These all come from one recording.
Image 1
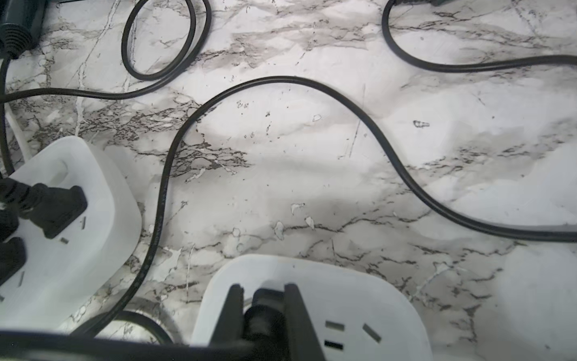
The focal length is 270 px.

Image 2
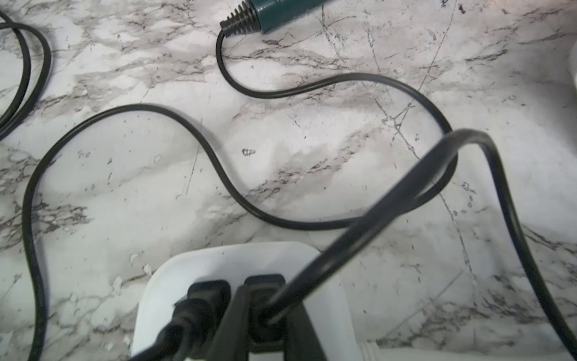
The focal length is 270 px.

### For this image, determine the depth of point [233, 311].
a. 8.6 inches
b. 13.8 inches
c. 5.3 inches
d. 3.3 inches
d

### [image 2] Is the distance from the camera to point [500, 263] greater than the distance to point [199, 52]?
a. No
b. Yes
a

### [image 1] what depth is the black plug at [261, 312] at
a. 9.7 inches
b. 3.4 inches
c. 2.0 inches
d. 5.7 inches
b

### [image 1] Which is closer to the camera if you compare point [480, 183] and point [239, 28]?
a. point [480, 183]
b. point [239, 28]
a

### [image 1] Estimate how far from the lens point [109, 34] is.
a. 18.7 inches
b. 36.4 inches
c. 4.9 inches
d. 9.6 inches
d

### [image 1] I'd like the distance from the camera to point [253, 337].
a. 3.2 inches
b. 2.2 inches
a

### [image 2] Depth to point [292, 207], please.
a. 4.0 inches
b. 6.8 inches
b

